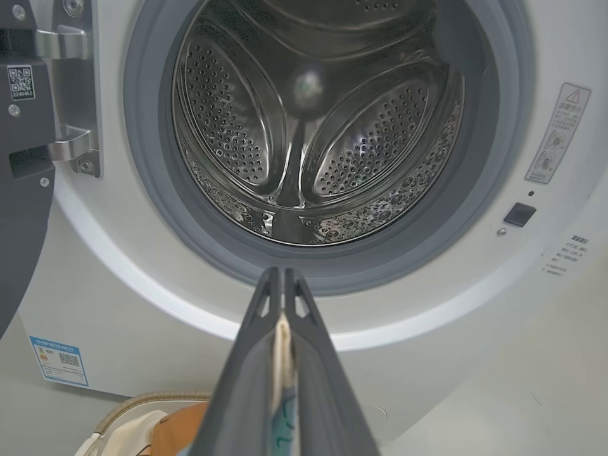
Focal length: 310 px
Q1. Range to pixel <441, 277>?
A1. 32.4 cm

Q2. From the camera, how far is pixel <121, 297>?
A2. 28.7 cm

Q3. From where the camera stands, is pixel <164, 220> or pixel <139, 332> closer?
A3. pixel <164, 220>

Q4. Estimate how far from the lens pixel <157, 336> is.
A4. 33.0 cm

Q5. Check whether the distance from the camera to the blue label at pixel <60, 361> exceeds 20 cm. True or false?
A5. true

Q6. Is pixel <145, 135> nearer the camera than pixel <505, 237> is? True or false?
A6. true

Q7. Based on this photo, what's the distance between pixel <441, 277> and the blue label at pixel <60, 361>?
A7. 43.5 cm

